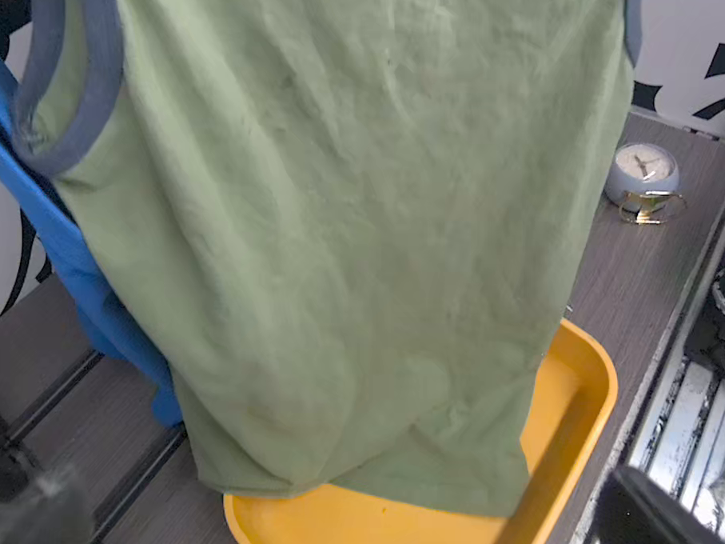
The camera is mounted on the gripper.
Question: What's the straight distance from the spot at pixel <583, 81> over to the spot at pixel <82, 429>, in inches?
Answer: 24.5 in

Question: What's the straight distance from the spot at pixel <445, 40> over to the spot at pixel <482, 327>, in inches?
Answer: 9.0 in

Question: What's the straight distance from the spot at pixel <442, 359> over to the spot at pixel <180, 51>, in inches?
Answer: 12.4 in

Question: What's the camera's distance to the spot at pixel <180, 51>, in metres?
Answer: 0.228 m

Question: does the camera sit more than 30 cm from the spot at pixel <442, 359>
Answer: yes

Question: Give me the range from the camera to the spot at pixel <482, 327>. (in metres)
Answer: 0.435 m

